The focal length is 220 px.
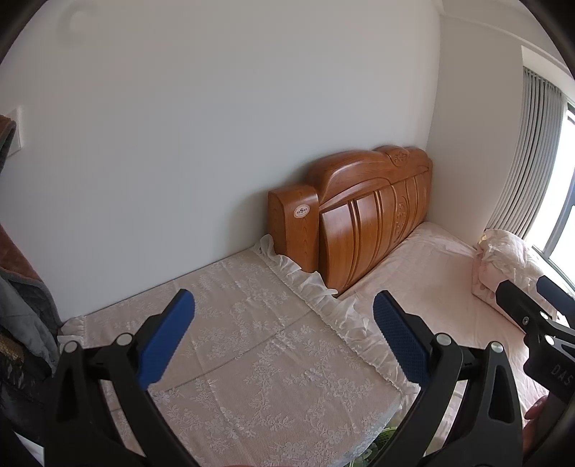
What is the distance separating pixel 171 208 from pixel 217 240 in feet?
0.561

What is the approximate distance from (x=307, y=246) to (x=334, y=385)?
42.5 centimetres

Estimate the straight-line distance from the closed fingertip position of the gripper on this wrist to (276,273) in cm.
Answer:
48.3

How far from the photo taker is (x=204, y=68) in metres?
0.359

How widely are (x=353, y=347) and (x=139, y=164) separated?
60.9cm

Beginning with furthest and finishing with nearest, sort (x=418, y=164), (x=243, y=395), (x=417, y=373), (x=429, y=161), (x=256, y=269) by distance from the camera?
(x=429, y=161), (x=418, y=164), (x=256, y=269), (x=243, y=395), (x=417, y=373)

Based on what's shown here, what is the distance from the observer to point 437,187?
143.6cm

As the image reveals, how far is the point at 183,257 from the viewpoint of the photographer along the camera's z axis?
1.844 ft

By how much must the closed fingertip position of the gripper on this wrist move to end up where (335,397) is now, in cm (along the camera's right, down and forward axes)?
(10.0, 27.9, 19.8)

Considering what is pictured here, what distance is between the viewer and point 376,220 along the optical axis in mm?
882

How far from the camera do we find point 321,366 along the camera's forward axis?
0.389 m

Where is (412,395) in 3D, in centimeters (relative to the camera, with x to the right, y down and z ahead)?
(27.4, 34.4, 31.5)

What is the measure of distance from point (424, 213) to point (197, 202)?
1.606 m

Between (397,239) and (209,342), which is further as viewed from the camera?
(397,239)

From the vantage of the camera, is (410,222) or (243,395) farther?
(410,222)

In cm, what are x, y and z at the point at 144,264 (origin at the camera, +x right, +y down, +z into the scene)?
(-36.3, 8.1, 49.3)

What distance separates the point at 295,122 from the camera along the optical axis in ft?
1.924

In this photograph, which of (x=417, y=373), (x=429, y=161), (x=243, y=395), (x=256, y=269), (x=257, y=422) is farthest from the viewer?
(x=429, y=161)

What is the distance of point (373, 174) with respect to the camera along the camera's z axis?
2.676ft

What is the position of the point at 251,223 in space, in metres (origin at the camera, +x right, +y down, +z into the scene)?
(-0.097, -0.030, 0.663)

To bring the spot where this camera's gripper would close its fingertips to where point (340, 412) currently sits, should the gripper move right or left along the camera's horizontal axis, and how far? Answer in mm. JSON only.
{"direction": "right", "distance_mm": 107}

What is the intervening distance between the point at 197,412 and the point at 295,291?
37.6 cm

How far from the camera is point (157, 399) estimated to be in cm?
28.3

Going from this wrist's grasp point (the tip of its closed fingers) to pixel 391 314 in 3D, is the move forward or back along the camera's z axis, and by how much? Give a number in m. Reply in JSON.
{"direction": "back", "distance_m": 0.039}

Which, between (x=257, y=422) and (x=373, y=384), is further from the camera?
(x=373, y=384)

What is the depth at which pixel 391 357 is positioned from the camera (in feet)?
1.260

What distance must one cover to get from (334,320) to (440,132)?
1.670m
